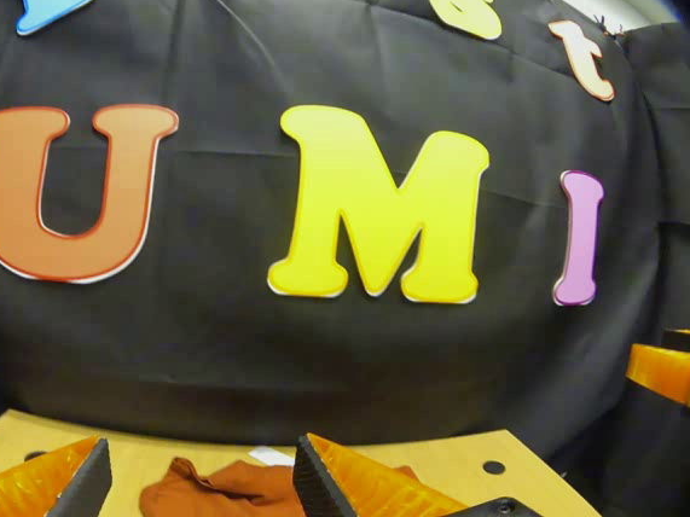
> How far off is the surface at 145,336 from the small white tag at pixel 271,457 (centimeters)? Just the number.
34.9
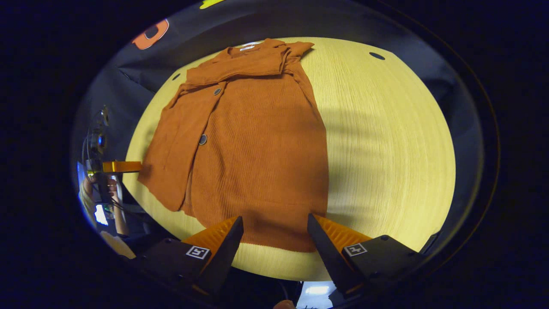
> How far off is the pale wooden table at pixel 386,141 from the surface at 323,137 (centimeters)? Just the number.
10.8
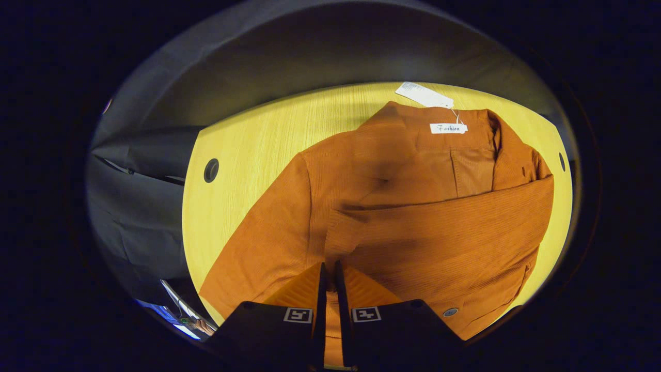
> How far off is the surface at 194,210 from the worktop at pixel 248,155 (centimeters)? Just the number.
20.7
